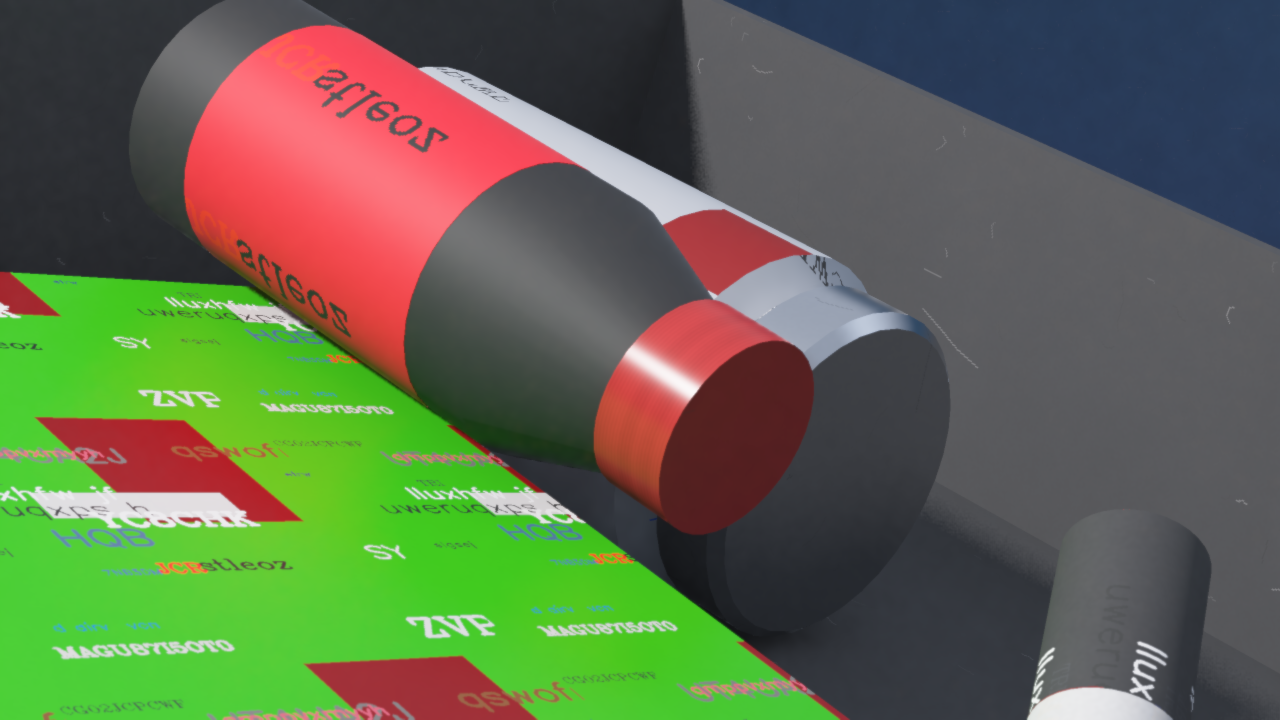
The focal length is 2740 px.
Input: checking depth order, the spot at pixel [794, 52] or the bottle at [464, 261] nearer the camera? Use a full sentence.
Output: Of the spot at pixel [794, 52] and the bottle at [464, 261], the lower depth value goes to the bottle at [464, 261].
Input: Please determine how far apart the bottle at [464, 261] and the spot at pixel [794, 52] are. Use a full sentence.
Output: The bottle at [464, 261] and the spot at pixel [794, 52] are 21.6cm apart.
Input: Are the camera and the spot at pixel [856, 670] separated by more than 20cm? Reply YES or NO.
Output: YES.
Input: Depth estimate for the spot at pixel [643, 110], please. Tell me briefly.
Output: The camera depth at the spot at pixel [643, 110] is 61.4cm.
